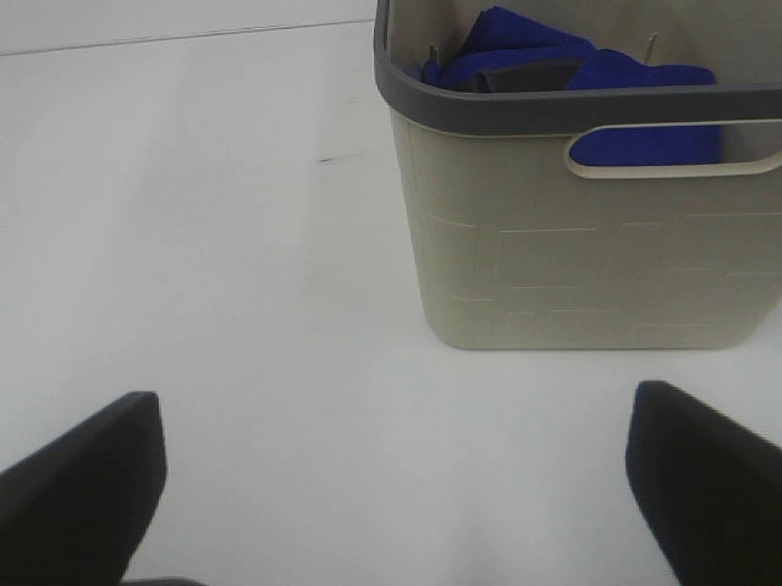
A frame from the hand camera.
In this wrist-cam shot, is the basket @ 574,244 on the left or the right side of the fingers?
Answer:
right
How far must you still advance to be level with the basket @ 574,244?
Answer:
approximately 0.188 m
